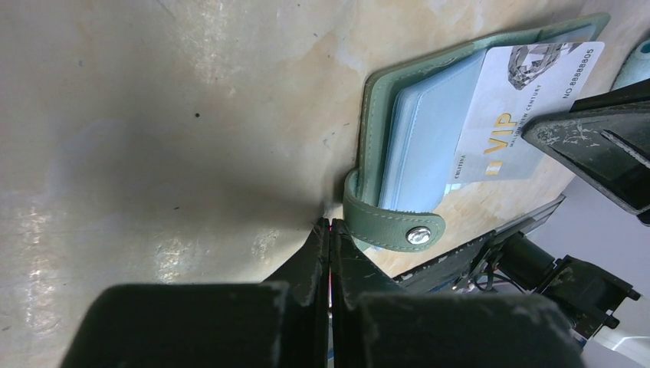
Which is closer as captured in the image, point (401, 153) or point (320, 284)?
point (320, 284)

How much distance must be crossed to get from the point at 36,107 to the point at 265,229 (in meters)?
0.079

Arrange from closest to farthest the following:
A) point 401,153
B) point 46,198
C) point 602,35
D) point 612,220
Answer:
1. point 46,198
2. point 401,153
3. point 602,35
4. point 612,220

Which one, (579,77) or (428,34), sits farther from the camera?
(579,77)

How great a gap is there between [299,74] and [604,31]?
0.265 meters

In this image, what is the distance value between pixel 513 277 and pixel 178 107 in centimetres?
52.2

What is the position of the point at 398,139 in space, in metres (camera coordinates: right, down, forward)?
(0.027, -0.017, 0.131)

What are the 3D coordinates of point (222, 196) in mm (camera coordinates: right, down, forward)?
(-34, 4, 104)

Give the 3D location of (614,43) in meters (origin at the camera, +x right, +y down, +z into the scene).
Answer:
(0.234, -0.116, 0.270)

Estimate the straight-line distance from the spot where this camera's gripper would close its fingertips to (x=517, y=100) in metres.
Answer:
0.114

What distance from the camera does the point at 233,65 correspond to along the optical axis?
0.082m

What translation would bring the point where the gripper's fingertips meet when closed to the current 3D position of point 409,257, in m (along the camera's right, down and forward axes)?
(0.064, 0.040, 0.120)

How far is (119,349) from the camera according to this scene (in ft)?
0.101

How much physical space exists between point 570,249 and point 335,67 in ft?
2.694

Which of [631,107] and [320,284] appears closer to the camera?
[320,284]

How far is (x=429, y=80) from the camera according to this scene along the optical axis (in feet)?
0.418

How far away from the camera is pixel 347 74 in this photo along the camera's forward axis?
0.107 metres

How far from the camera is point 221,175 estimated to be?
0.326 feet

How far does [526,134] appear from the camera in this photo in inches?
7.01

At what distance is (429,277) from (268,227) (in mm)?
262

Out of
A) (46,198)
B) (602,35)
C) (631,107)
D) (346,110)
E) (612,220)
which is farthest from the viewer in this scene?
(612,220)

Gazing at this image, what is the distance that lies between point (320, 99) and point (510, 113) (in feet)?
0.388

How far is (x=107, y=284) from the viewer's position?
96 mm

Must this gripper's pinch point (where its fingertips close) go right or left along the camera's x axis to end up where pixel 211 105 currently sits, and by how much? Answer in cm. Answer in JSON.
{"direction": "left", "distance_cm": 3.0}

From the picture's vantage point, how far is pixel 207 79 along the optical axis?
0.080 meters

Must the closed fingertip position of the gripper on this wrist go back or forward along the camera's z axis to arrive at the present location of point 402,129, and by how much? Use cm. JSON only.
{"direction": "back", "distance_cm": 2.1}

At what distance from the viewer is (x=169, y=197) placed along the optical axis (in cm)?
9.2
